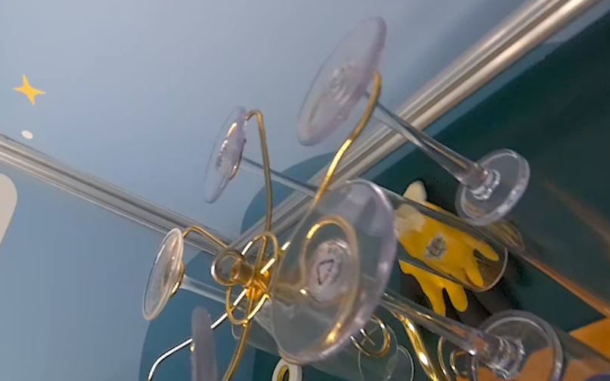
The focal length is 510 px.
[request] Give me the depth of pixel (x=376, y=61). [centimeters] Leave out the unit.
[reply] 25.9
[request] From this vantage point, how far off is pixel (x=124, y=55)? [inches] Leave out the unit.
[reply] 27.5
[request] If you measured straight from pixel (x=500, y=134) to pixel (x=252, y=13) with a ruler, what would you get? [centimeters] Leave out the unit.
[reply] 32.3
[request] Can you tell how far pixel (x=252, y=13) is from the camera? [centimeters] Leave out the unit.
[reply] 64.1
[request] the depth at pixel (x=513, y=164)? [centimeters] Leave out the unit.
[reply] 31.6
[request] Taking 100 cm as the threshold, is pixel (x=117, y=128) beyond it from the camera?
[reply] no
